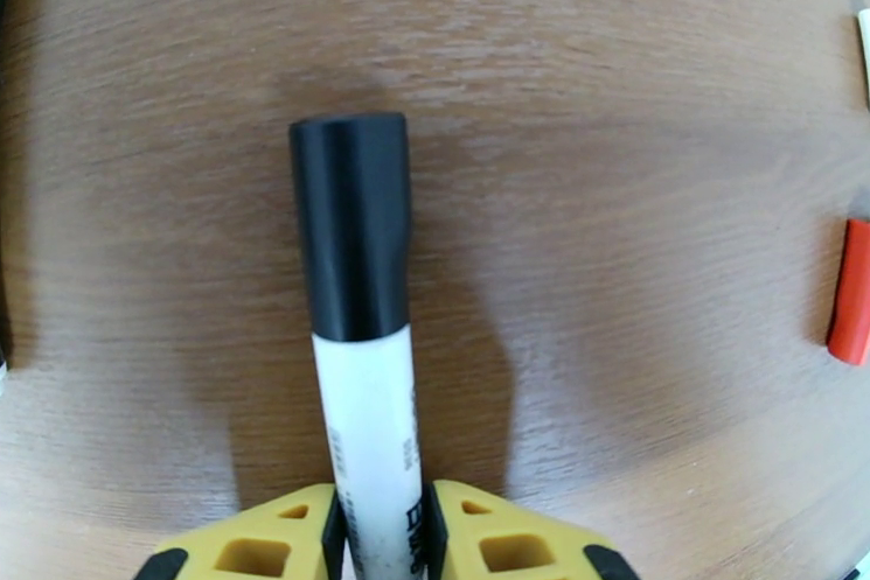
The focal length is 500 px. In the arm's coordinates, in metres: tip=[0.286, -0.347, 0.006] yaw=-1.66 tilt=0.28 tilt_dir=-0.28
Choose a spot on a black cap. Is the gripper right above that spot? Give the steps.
Black cap: pixel (348, 158)
Spot straight below the gripper: (401, 494)
Gap right in the picture ≈ -0.010 m
Gap up in the picture ≈ 0.064 m
Picture right, in the arm's axes = (cos(yaw), sin(yaw)) = (cos(-1.66), sin(-1.66)) = (-0.089, -0.996)
Picture up, in the arm's axes = (-sin(yaw), cos(yaw)) = (0.996, -0.089)
Move = gap right * picture right + gap up * picture up = -0.010 * (-0.089, -0.996) + 0.064 * (0.996, -0.089) = (0.065, 0.004) m
Goal = tip + move = (0.286, -0.347) + (0.065, 0.004) = (0.351, -0.343) m
Distance to move = sqrt(0.065^2 + 0.004^2) = 0.065 m
Lined up (within 0.02 m)? 0.065 >= 0.02, so no
